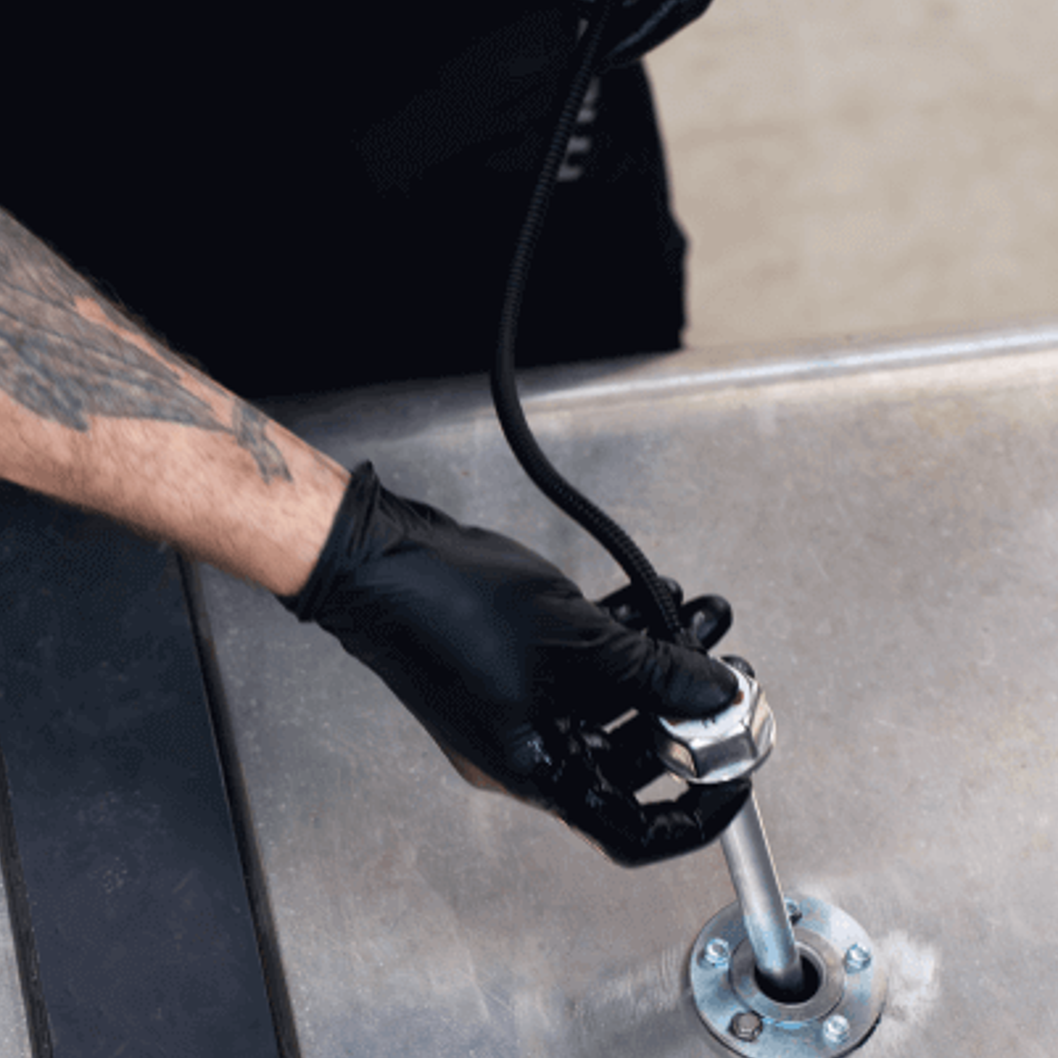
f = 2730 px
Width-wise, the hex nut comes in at 4.1 cm.
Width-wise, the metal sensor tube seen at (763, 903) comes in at 1.6 cm.
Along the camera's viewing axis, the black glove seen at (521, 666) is 95.5 cm out.
